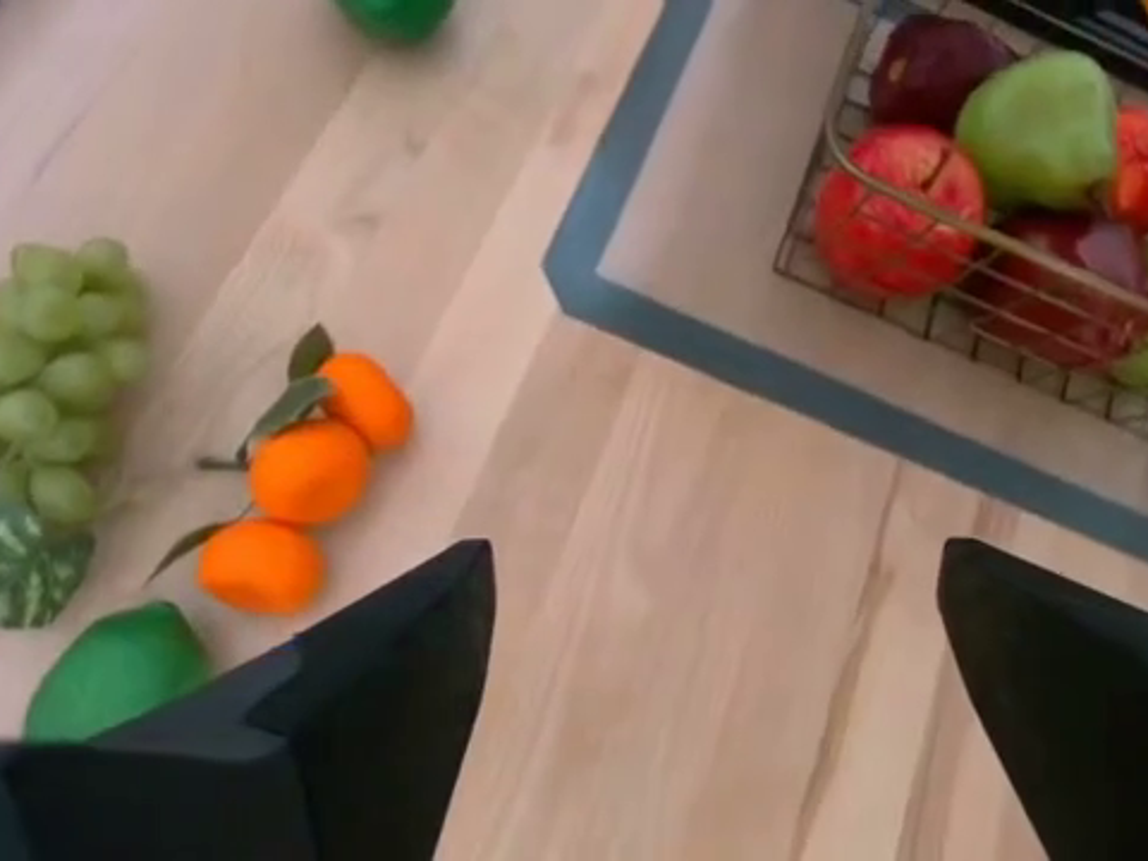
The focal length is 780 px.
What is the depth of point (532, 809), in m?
0.314
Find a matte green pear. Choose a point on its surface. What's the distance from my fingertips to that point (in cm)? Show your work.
Where the fingertips would meet: at (716, 573), depth ≈ 11.0 cm
Matte green pear: at (1039, 111), depth ≈ 35.2 cm
Ahead = object depth − fingertip depth = 35.2 − 11.0 = 24.2 cm
Right of the fingertips ≈ 17.1 cm
Down from the fingertips ≈ -16.9 cm
Straight-line distance = √(ahead² + right² + down²) = √(24.2² + 17.1² + (-16.9)²) = 34.1 cm
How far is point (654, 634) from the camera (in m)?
0.344
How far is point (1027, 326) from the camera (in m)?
0.369
